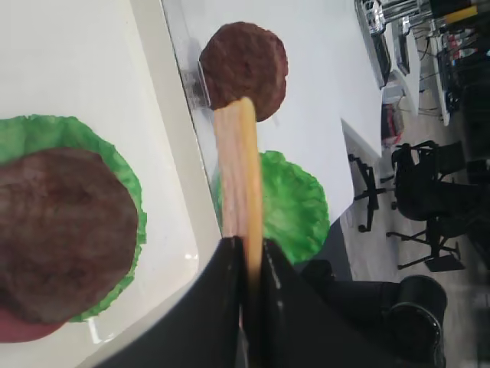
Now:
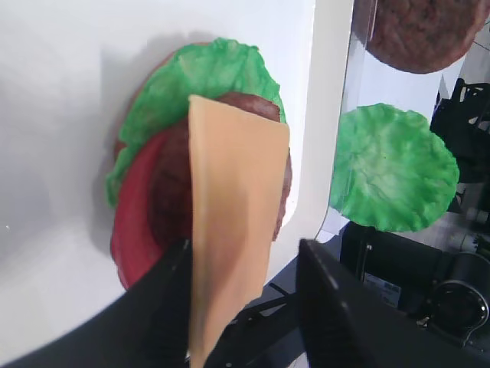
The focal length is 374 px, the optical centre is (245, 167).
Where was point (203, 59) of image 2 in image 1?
[13, 129]
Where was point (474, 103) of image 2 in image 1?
[428, 161]
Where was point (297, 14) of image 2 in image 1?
[136, 97]
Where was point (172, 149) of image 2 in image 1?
out of view
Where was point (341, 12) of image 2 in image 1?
[174, 89]
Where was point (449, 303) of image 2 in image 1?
[403, 329]
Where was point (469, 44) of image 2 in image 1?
[282, 86]
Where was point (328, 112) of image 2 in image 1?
[194, 167]
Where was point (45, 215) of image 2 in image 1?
out of view
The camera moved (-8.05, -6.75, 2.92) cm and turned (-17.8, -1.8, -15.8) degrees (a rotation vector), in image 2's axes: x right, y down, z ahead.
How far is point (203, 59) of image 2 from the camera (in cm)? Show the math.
Match in image 1: (13, 129)
Lens distortion: small
With the camera's turn undone = (13, 129) rotated by (17.8, 1.8, 15.8) degrees = (41, -62)
Shift in x = 41 - 203 = -162 px
Pixels from centre = 41 - 245 = -204 px
Depth = (focal length × move right - pixels from centre × move ahead) / shift = (374 × (-8.05) - (-204) × 2.92) / (-162) = (-3010.7 - (-595.68)) / (-162) = -2415.02 / (-162) = 14.9 cm
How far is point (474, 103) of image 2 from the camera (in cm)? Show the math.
Match in image 1: (428, 161)
Lens distortion: small
With the camera's turn undone = (428, 161) rotated by (17.8, 1.8, 15.8) degrees = (460, 97)
Shift in x = 460 - 474 = -14 px
Pixels from centre = 460 - 245 = 215 px
Depth = (focal length × move right - pixels from centre × move ahead) / shift = (374 × (-8.05) - 215 × 2.92) / (-14) = (-3010.7 - 627.8) / (-14) = -3638.5 / (-14) = 259.9 cm
